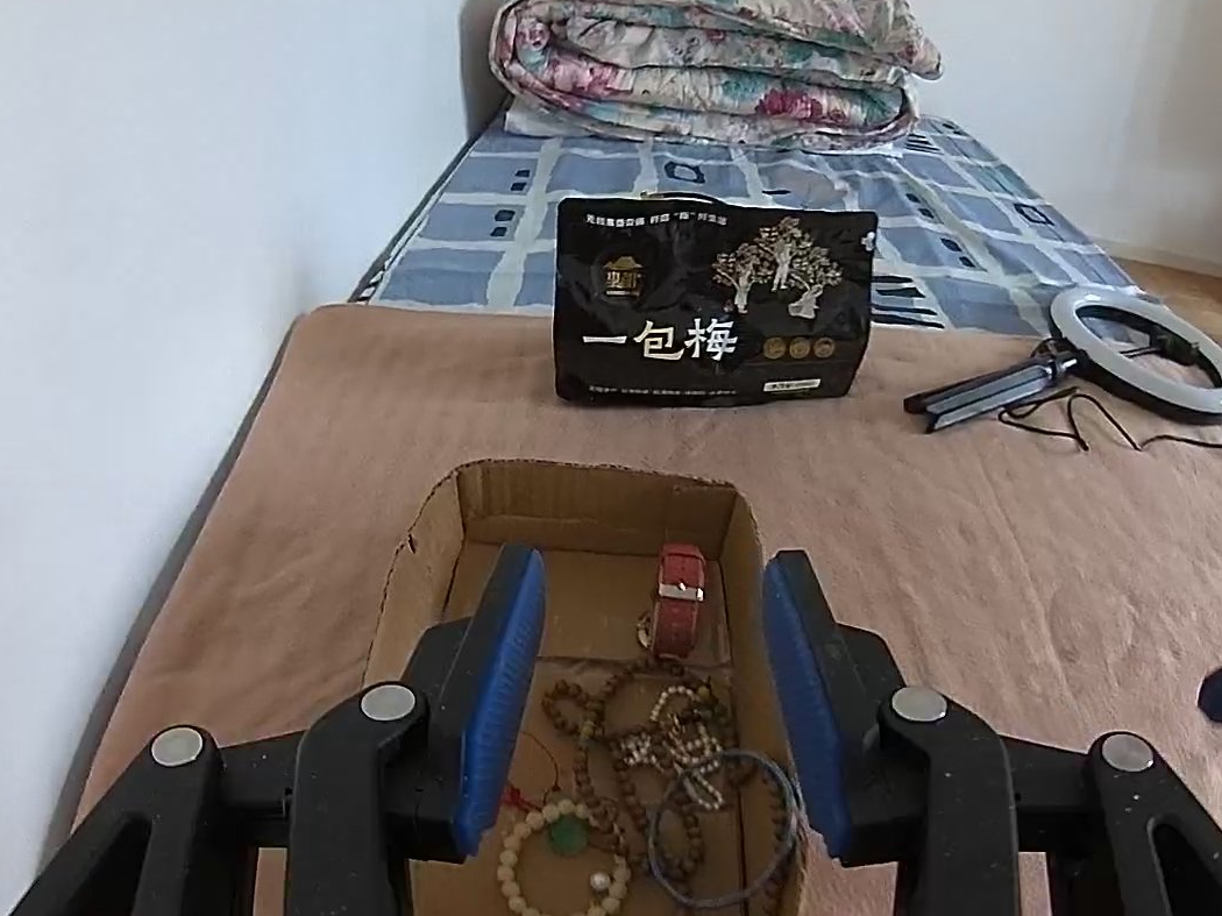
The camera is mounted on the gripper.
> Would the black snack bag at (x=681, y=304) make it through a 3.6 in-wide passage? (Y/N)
N
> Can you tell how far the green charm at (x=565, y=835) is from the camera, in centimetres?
~26.9 cm
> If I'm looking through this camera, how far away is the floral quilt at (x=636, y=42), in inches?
~41.2 in
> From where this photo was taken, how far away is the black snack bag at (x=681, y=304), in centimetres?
~51.1 cm
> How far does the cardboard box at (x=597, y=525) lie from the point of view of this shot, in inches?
~16.1 in
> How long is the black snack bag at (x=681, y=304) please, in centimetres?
~23.5 cm
